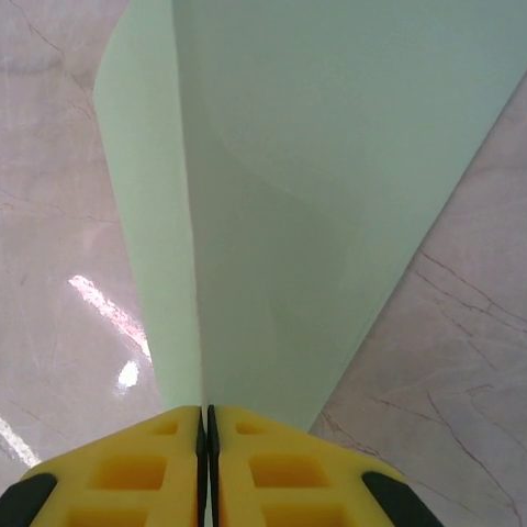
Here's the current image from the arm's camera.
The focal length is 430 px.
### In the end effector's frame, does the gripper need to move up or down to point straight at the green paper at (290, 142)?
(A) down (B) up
(B)

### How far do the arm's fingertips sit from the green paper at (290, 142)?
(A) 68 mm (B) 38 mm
(A)

